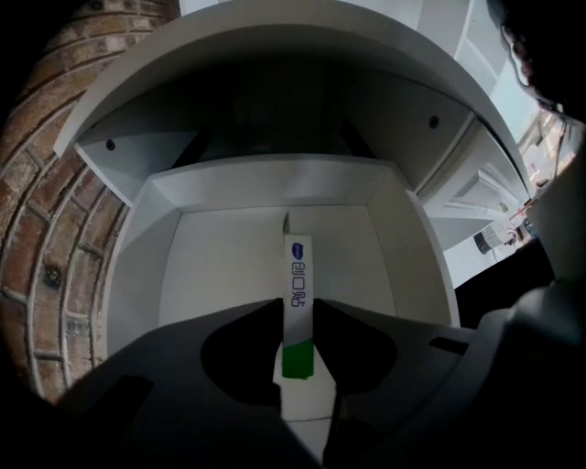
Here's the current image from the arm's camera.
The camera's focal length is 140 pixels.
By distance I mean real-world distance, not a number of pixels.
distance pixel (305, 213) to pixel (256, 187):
74 mm
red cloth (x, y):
Not in this picture
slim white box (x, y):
(297, 293)
